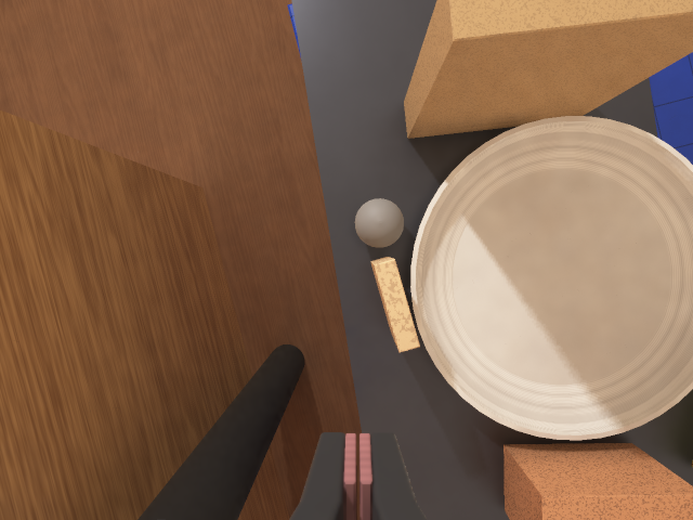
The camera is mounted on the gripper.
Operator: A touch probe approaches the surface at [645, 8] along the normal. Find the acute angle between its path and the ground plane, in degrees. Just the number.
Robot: 90
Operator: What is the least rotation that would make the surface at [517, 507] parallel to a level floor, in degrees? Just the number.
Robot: 90
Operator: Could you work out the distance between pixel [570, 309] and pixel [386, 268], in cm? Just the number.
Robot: 19.8
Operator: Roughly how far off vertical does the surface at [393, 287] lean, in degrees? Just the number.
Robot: 90
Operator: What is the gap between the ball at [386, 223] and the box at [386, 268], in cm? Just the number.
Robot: 0.9
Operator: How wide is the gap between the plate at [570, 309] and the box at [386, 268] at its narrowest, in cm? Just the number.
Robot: 0.7
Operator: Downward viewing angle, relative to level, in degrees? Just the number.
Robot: 88
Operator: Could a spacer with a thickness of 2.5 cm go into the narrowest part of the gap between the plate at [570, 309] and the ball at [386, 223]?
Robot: no
